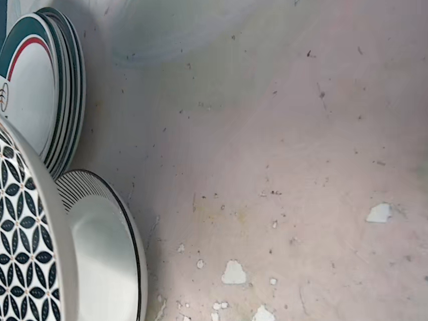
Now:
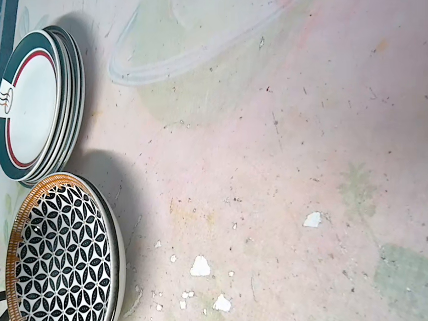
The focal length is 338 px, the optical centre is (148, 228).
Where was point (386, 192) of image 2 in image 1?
out of view
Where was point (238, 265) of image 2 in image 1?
[282, 270]
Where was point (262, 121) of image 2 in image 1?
[304, 94]
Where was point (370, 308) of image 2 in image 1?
out of view
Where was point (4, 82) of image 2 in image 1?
out of view
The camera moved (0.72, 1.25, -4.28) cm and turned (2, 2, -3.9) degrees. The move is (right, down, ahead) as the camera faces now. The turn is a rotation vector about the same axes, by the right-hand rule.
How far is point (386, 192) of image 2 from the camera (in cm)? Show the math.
Match in image 1: out of view, so can't triangulate
Estimated depth ≈ 20.4 cm
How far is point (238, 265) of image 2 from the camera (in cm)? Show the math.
Match in image 1: (282, 270)
Lens distortion: small
Corrected for the turn = (282, 270) rotated by (-2, -2, 3.9) degrees = (266, 290)
Disparity in x = 266 - 238 = 28 px
Pixels from centre = 266 - 148 = 118 px
Depth = (focal length · move right - pixels from centre · move ahead) / disparity = (338 · 0.72 - 118 · (-4.28)) / 28 = (243.36 - (-505.04)) / 28 = 748.4 / 28 = 26.7 cm
